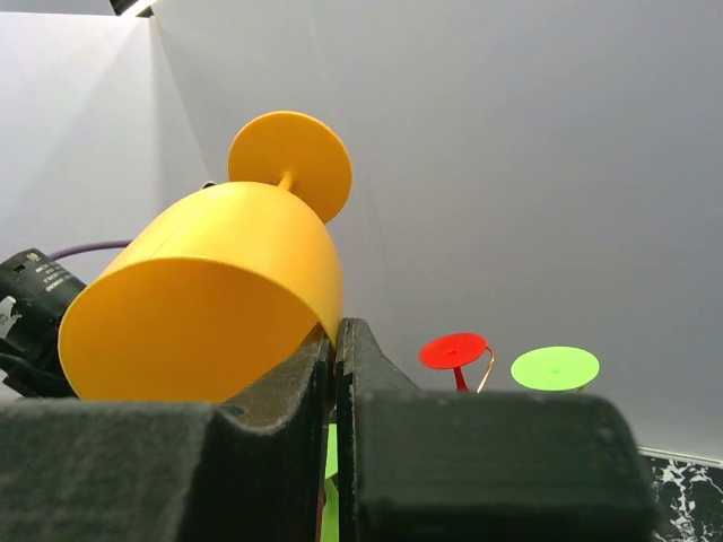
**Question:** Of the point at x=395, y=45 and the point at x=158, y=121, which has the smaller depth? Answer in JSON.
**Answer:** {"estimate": "point at x=395, y=45"}

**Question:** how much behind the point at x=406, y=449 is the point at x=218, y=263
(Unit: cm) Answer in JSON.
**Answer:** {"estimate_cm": 8.5}

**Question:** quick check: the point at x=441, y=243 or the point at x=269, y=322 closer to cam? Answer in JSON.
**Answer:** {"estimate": "point at x=269, y=322"}

